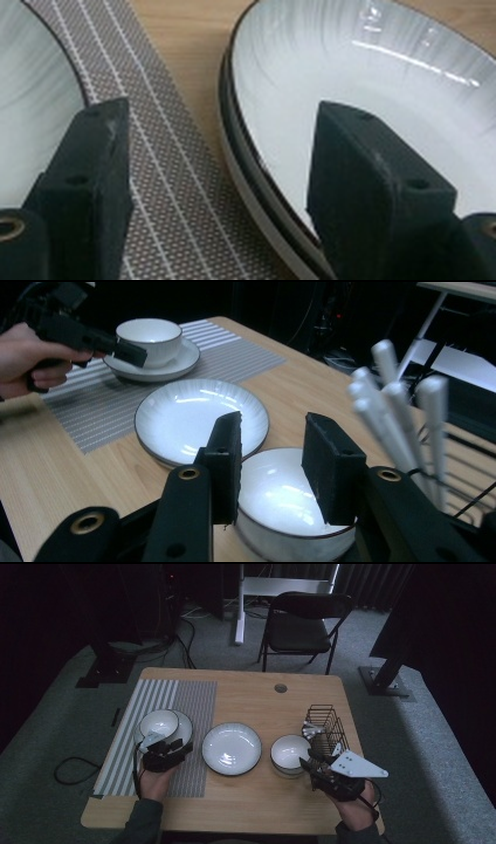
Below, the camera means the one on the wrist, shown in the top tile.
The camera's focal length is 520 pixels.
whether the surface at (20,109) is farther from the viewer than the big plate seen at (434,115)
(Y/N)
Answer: N
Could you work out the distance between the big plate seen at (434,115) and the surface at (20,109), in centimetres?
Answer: about 20 centimetres
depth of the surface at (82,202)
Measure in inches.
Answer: about 3 inches
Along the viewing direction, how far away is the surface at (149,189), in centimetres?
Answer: about 18 centimetres
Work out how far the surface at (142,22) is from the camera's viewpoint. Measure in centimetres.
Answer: about 24 centimetres
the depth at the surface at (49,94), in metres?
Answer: about 0.16 metres
